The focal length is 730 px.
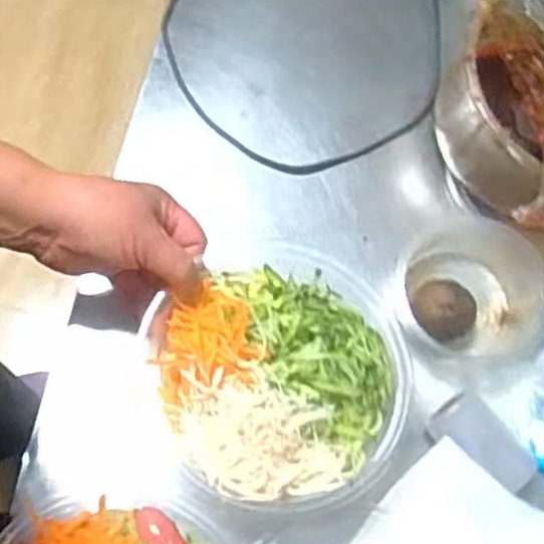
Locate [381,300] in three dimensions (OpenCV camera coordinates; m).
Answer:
(0.078, 0.021, 0.559)

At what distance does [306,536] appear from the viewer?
0.49 meters

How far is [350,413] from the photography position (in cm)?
45.6

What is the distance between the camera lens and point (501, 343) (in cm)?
54.7

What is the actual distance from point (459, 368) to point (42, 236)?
0.31 metres

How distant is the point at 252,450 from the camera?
17.25 inches

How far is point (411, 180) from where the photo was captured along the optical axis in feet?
1.95

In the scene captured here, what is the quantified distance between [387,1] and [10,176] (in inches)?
15.44

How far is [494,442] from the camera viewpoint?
51.0 centimetres

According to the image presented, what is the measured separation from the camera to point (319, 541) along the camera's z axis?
1.611 feet

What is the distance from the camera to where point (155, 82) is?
1.924ft

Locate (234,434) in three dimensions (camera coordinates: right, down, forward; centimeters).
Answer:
(-2.5, 9.8, 44.3)

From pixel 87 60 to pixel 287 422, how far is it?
52.99 inches

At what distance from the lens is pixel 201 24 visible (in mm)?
618

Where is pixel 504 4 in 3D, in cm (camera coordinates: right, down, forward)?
(15.5, -18.3, 52.5)
